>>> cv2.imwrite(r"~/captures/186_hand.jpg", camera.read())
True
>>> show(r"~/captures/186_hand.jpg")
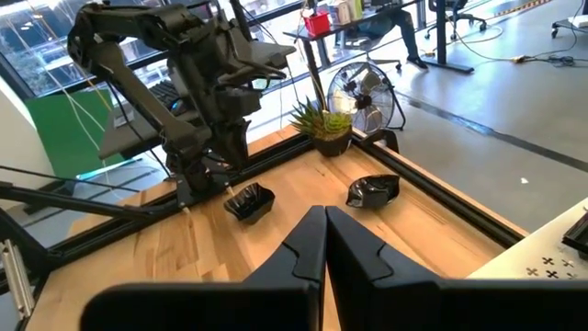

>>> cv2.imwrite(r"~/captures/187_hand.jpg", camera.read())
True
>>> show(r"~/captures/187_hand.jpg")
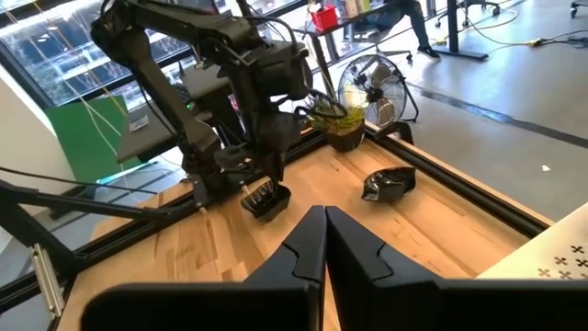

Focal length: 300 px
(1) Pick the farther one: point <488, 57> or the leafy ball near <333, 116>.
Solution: Point <488, 57>
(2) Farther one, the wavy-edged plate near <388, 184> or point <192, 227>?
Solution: Point <192, 227>
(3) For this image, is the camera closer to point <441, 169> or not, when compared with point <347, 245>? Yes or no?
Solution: No
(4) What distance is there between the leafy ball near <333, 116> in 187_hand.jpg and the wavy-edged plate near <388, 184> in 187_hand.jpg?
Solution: 0.207 metres
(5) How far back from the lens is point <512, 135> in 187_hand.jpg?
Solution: 1.833 metres
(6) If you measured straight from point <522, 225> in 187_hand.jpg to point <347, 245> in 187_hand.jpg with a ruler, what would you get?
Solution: 0.429 metres
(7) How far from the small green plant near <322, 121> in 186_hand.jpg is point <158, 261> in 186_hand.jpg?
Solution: 0.439 metres
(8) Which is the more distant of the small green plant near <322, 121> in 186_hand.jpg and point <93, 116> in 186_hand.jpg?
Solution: Point <93, 116> in 186_hand.jpg
